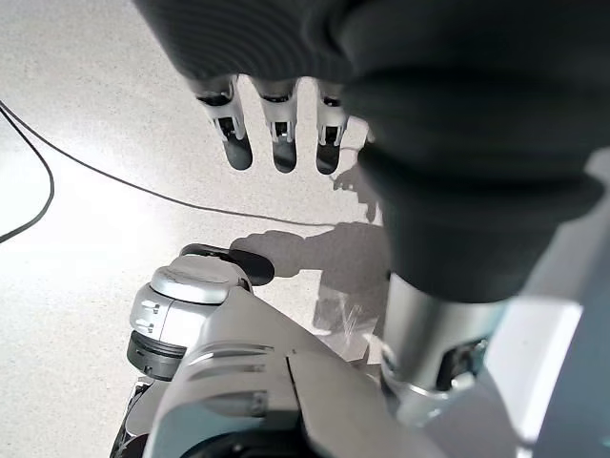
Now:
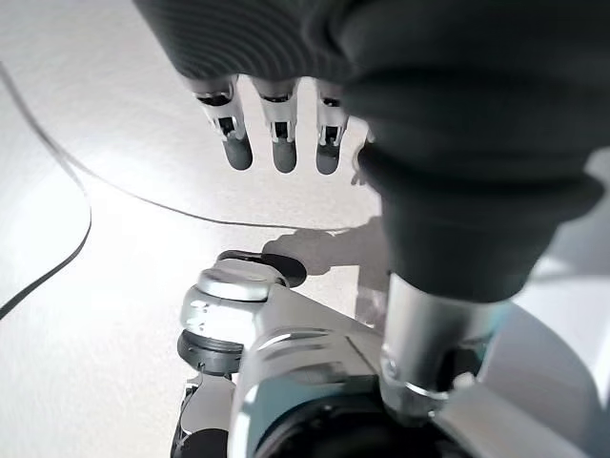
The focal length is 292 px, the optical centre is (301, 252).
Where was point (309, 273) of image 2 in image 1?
[276, 272]
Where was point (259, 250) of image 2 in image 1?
[227, 246]
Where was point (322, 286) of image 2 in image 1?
[290, 286]
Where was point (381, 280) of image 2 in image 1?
[349, 282]
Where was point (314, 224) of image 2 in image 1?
[284, 222]
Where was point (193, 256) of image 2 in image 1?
[155, 246]
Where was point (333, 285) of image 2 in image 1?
[300, 285]
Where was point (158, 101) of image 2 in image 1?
[127, 80]
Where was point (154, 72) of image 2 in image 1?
[125, 50]
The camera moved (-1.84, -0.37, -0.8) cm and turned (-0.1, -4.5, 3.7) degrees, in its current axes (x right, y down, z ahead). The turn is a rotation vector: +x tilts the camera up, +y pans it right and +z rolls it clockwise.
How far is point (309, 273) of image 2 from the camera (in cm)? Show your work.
Same point in image 1: (276, 272)
Lens distortion: small
Without the rotation = (276, 272) rotated by (0.1, 4.5, -3.7) degrees = (300, 272)
Shift in x = 300 − 309 = -9 px, too small to triangulate
Depth by eye ≈ 70.0 cm
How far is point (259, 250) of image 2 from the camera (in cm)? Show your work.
Same point in image 1: (227, 246)
Lens distortion: small
Without the rotation = (227, 246) rotated by (0.1, 4.5, -3.7) degrees = (251, 250)
Shift in x = 251 − 259 = -8 px, too small to triangulate
Depth by eye ≈ 65.5 cm
